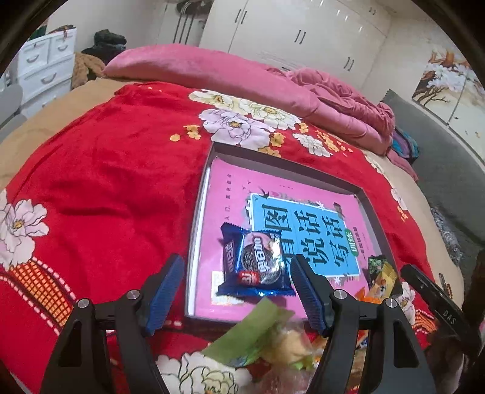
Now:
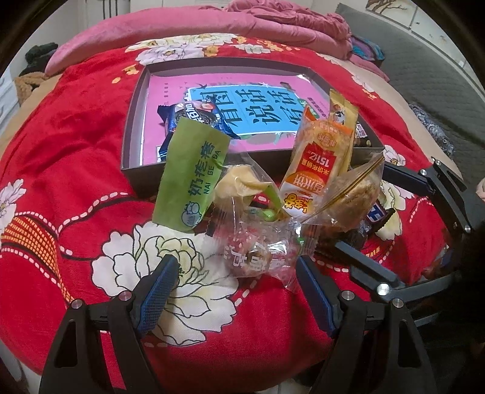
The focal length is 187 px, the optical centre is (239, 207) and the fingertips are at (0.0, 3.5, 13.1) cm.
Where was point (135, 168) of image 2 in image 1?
[200, 319]
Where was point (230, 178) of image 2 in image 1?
[283, 348]
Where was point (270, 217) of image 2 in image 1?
[299, 370]
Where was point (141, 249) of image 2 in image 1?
[187, 374]
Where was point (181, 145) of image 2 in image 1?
[254, 321]
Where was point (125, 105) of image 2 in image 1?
[183, 193]
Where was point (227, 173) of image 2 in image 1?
[281, 339]
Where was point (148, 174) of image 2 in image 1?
[209, 322]
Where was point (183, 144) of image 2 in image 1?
[257, 320]
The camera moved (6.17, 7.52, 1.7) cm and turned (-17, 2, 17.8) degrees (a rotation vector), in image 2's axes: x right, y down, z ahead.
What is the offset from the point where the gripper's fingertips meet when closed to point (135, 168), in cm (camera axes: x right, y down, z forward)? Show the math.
Same point in image 1: (200, 319)
Lens distortion: too large to triangulate
Depth ~ 11.7 cm
Right of the camera ~ -7.3 cm
Down from the camera ~ -2.8 cm
From the fingertips = (right, down, depth) - fingertips = (-7.3, -2.8, 11.7) - (0.0, 3.5, 13.1) = (-7.3, -6.3, -1.4) cm
If I closed now, would that point be between the fingertips? no
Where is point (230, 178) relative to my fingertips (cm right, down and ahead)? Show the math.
Same point in image 1: (283, 348)
Lens distortion: too large to triangulate
Depth ~ 11.8 cm
Right of the camera = (x - centre x) * depth / focal length = (230 - 239) * 11.8 / 187 = -0.6 cm
Down from the camera = (y - centre y) * depth / focal length = (178 - 207) * 11.8 / 187 = -1.8 cm
From the fingertips = (right, down, depth) - fingertips = (-0.6, -1.8, 11.8) - (0.0, 3.5, 13.1) = (-0.6, -5.3, -1.3) cm
If I closed now, would that point be between the fingertips? no
